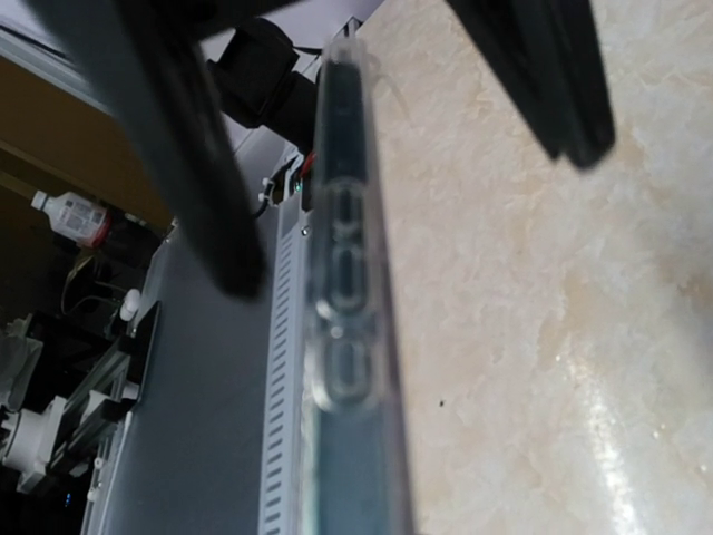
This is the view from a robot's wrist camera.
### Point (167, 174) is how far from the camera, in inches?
Its depth is about 3.2 in.

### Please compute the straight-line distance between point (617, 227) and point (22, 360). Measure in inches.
The distance is about 110.4 in.

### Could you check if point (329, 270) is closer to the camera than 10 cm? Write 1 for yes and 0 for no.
1

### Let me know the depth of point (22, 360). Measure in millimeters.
2450 mm, roughly.

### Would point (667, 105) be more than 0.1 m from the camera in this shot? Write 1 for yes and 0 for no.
1

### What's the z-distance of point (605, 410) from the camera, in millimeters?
Roughly 216 mm from the viewpoint.

